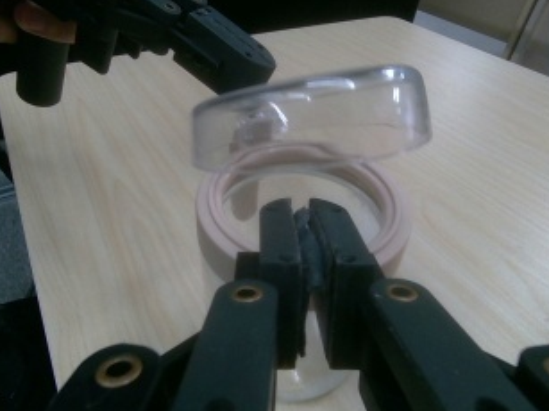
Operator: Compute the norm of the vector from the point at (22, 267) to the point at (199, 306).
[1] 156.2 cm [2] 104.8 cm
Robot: 2
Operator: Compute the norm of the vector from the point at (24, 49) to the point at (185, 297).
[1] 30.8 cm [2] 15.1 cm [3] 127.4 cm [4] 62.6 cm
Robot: 2
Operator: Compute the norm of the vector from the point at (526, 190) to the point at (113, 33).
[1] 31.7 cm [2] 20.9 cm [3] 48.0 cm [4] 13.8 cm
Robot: 1
